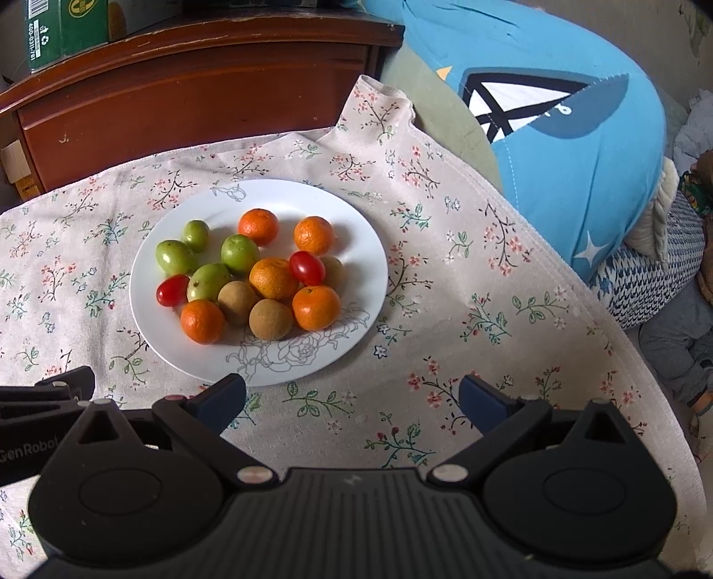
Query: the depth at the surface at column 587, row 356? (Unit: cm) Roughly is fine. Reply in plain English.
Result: 19cm, roughly.
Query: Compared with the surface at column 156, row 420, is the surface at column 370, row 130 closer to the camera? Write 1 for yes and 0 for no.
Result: 0
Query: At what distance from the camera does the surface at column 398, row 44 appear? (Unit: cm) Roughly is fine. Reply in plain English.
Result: Maybe 29cm.
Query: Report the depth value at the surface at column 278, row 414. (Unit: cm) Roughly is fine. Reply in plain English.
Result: Roughly 20cm from the viewpoint.
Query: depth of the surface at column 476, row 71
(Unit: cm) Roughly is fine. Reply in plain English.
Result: I'd say 20cm.
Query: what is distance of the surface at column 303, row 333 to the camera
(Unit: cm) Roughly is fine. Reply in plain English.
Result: The depth is 22cm.
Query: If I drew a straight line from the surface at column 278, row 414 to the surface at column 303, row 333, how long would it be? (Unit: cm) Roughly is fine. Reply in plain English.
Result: approx 6cm
